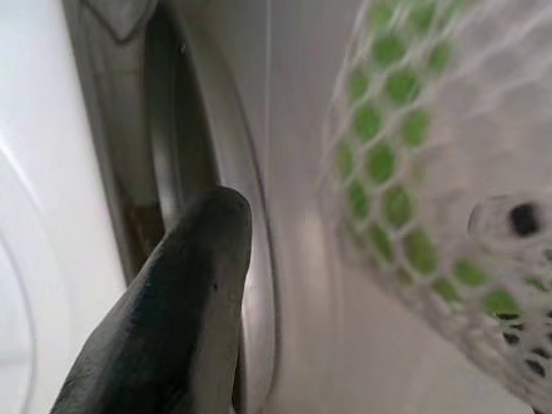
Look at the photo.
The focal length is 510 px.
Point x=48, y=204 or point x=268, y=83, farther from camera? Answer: point x=268, y=83
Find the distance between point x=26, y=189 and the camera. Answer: 236 mm
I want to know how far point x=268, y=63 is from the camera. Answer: 357 mm
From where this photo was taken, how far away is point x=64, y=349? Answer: 294 mm
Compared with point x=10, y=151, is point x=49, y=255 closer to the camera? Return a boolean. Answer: false
